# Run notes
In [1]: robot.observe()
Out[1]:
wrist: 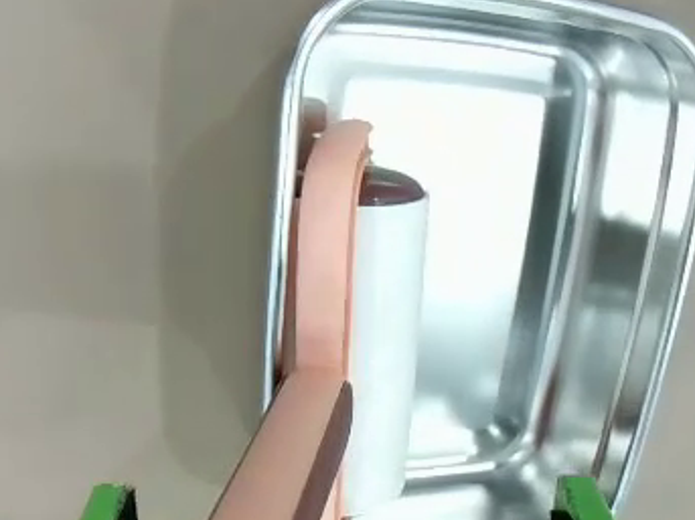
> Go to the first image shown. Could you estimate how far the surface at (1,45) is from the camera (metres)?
0.19 m
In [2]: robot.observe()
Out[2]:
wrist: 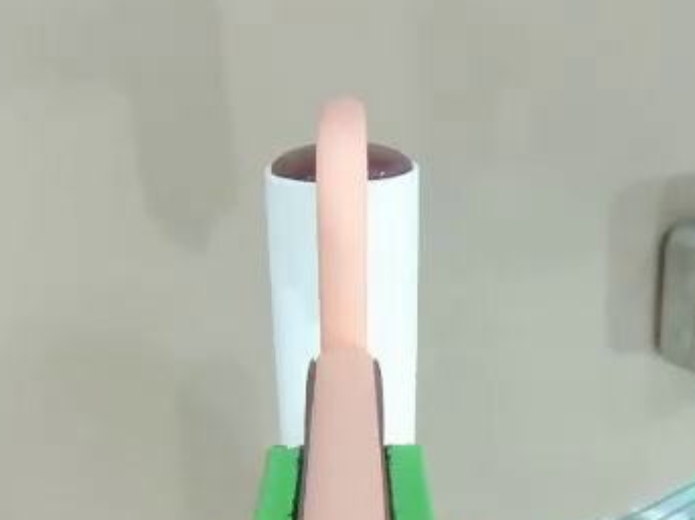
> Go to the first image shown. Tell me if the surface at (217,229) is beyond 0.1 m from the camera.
yes
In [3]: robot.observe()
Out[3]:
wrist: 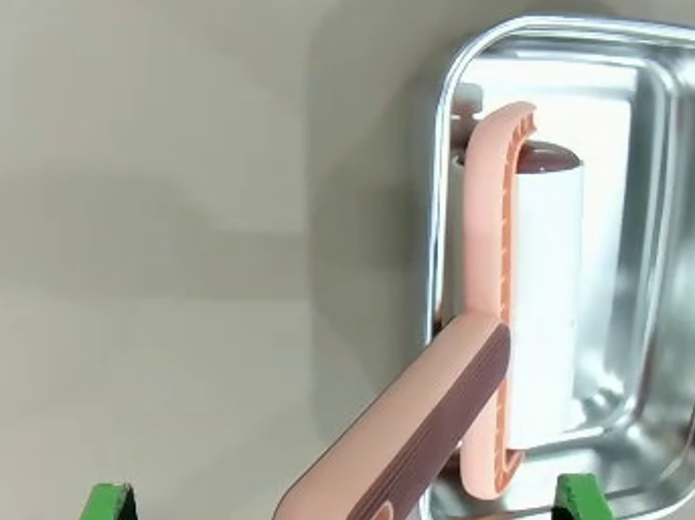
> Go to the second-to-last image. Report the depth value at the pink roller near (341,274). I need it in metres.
0.18 m
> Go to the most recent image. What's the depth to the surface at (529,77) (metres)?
0.26 m
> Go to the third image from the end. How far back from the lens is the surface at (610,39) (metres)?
0.21 m
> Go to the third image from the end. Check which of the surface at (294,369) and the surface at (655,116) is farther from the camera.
the surface at (655,116)
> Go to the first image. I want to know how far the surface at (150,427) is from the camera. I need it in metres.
0.24 m
